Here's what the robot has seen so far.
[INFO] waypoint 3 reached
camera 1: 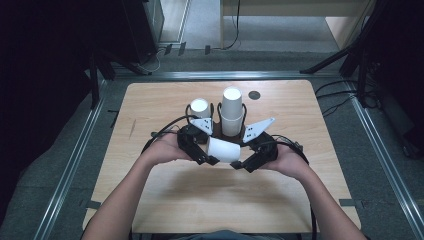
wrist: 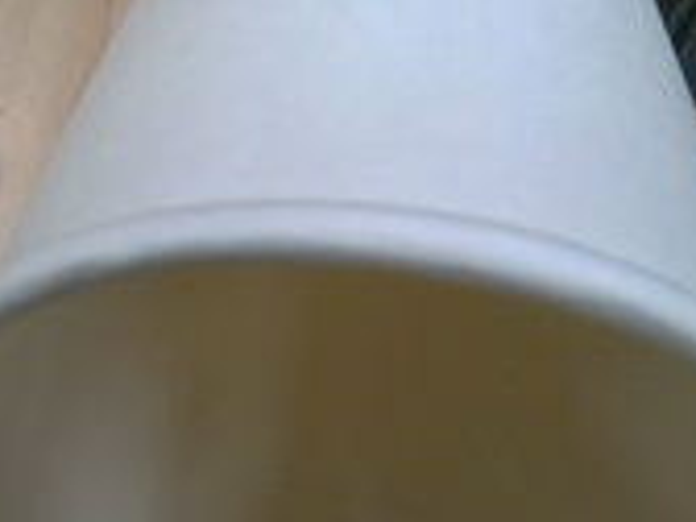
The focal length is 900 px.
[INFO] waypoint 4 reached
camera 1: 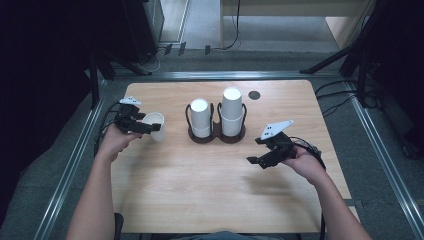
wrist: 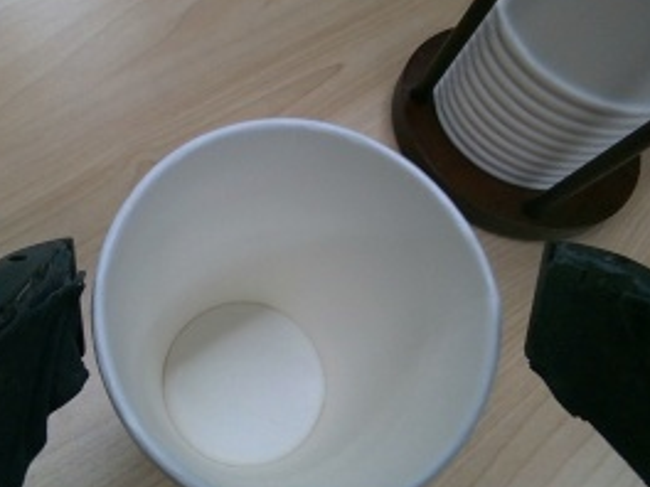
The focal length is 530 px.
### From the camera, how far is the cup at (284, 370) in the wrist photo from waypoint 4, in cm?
About 17.2 cm from the camera.

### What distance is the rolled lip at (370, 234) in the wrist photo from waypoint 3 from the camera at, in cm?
That's 4.8 cm.

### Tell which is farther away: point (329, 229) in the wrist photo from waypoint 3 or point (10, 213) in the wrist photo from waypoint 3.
Looks like point (10, 213) in the wrist photo from waypoint 3.

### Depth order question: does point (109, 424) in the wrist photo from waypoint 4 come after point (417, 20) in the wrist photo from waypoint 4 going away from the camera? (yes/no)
No

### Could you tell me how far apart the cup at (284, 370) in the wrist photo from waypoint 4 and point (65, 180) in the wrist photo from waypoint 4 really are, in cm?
Around 10.7 cm.

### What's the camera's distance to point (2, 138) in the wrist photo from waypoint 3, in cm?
About 21.1 cm.

